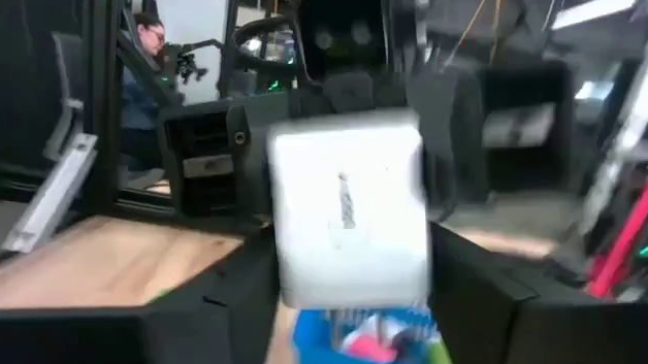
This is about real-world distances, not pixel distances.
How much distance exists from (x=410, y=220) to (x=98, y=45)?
0.456m

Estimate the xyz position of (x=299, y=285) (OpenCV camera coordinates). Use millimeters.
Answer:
(-6, 27, 87)

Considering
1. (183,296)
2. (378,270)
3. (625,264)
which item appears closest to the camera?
(183,296)

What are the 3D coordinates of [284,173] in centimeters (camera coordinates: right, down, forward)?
(-1.0, -0.2, 8.9)

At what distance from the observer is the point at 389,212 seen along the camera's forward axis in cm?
8.7

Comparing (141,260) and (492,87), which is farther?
(141,260)

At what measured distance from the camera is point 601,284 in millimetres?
341

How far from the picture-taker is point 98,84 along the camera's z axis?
0.405 meters

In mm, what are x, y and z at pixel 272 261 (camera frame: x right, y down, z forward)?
(-13, 21, 88)

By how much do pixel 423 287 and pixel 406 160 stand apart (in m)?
0.033

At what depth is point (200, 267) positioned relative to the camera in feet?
1.142

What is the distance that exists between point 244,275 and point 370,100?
0.083m

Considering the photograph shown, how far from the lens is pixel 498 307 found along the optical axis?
64mm

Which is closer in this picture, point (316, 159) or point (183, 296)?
point (183, 296)

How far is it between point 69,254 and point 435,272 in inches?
14.63

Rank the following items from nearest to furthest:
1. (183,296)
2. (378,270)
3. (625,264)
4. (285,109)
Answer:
(183,296)
(378,270)
(285,109)
(625,264)

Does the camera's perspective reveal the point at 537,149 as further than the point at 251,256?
Yes

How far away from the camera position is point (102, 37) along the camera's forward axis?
0.392m

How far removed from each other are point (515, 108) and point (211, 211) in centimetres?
14.6

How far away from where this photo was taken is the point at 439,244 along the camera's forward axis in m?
0.088

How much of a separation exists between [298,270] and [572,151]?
0.128 metres

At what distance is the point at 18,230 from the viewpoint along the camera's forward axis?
0.343 meters

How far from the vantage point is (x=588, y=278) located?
0.345 metres
